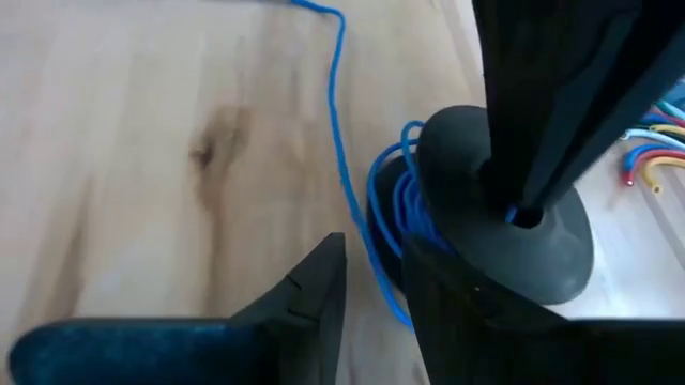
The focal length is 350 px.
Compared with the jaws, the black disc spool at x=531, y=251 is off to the right.
